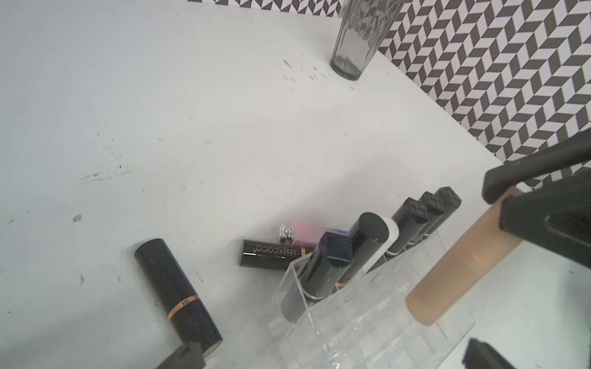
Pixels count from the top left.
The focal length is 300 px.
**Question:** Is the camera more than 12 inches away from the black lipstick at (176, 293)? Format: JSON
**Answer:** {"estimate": false}

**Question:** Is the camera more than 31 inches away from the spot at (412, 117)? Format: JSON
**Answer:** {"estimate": false}

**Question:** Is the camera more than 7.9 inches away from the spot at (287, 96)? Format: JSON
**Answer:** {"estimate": true}

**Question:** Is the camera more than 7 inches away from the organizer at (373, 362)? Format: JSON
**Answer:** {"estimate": true}

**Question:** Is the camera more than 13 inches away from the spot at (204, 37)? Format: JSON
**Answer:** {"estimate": true}

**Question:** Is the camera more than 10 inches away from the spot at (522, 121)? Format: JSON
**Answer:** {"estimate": true}

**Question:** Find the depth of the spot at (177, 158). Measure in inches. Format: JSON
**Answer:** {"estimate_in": 11.5}

